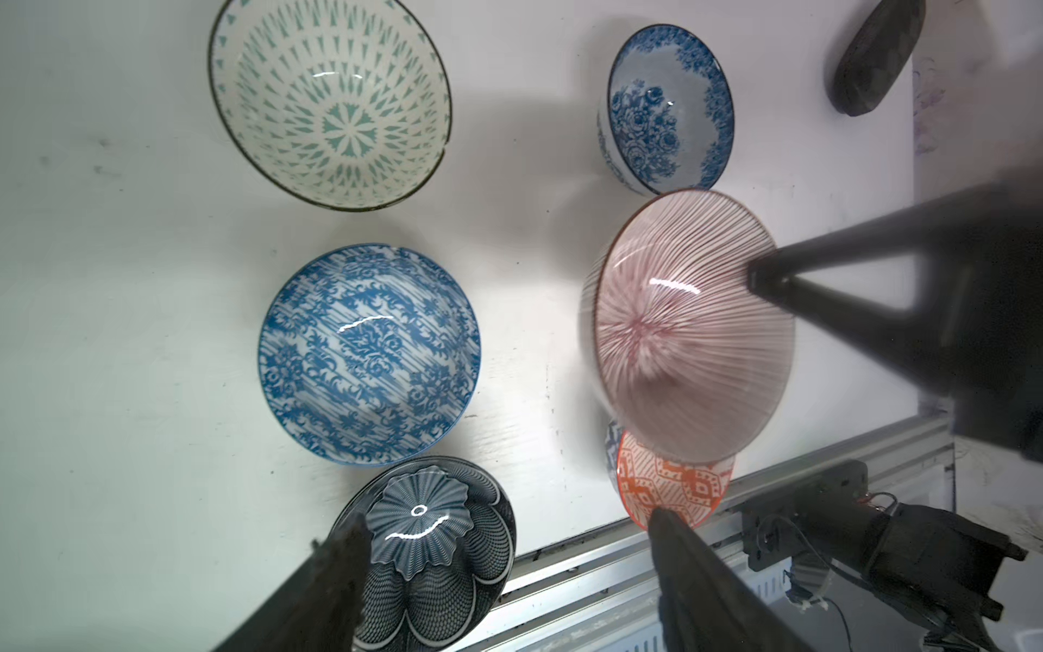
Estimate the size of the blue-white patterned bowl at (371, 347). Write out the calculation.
Physical size ≈ 11.7 cm
Edges: (369, 244), (369, 465)
Size in the image = 465 - 244 = 221 px
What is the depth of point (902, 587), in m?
0.31
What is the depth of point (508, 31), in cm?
28.3
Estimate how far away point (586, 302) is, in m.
0.15
